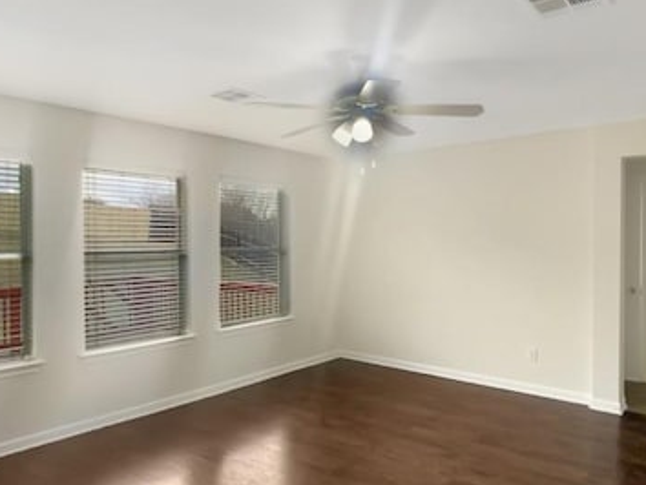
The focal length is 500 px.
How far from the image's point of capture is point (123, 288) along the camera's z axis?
14.9 feet

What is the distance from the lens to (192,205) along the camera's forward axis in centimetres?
494

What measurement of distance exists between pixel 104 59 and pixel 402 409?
3712mm

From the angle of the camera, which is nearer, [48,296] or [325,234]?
[48,296]

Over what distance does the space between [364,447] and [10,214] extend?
3189mm

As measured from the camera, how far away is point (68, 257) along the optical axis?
4155 millimetres

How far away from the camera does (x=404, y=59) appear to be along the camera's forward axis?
9.23ft

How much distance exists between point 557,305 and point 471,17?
3.44 m

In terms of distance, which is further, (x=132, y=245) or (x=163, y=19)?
(x=132, y=245)

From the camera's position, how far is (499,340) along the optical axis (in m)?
5.24

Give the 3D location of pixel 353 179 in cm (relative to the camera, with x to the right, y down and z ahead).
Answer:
(41, -83, 644)

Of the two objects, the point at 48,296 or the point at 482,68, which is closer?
the point at 482,68

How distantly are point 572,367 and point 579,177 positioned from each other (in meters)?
1.81

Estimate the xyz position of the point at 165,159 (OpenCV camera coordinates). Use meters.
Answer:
(-1.45, -0.79, 4.73)

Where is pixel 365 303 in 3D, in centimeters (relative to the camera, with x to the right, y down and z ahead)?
(57, 76, 641)

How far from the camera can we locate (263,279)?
5.86 metres

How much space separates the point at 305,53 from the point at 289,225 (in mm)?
3368

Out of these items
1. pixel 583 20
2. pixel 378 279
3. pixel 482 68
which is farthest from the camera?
pixel 378 279

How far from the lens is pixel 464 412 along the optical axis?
4541 mm

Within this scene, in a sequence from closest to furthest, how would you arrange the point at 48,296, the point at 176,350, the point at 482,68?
the point at 482,68 → the point at 48,296 → the point at 176,350

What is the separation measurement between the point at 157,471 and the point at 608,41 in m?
3.85

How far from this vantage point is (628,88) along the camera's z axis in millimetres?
3314

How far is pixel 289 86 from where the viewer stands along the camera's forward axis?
3.41 meters
